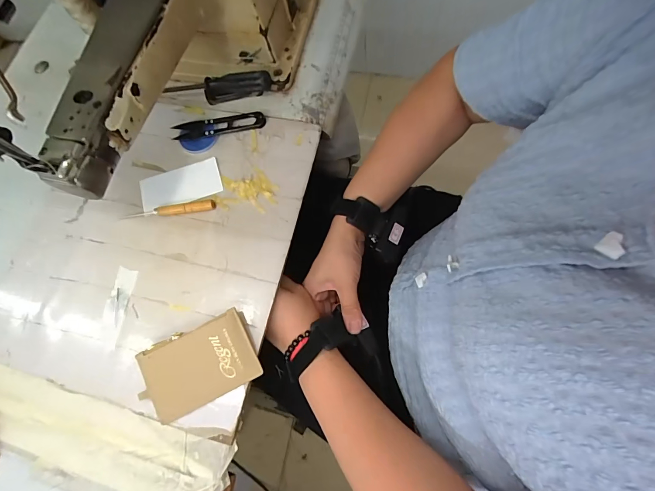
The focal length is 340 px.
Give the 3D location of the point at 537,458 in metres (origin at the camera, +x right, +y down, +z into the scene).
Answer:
(0.123, 0.124, 0.197)

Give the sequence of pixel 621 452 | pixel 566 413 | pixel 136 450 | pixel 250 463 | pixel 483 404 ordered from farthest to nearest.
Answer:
pixel 250 463, pixel 136 450, pixel 483 404, pixel 566 413, pixel 621 452

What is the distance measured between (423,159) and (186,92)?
0.326 meters

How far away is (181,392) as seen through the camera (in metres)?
0.335

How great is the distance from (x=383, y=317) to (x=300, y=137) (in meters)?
0.261

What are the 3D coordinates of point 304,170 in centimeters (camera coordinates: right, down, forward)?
(-2.8, -9.3, 41.8)

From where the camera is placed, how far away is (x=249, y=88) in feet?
1.419

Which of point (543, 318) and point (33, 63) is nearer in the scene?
point (543, 318)

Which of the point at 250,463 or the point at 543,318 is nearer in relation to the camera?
the point at 543,318

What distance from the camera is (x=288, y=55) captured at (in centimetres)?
45.0

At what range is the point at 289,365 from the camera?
37.4 cm

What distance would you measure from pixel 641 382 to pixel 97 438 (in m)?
0.435

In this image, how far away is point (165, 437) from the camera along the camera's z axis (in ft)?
1.086

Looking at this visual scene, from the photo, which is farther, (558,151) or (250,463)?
(250,463)

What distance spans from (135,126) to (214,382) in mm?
253

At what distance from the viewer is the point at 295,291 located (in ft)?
1.322

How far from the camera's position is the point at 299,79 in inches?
17.71

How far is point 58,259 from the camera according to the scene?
0.395 meters

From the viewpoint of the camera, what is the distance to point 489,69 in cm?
33.3

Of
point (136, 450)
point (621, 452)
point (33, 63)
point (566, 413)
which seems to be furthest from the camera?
point (33, 63)

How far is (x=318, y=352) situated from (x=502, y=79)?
33.2cm

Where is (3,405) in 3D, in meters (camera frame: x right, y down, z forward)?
(-0.339, 0.168, 0.353)

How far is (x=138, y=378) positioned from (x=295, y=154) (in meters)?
0.306
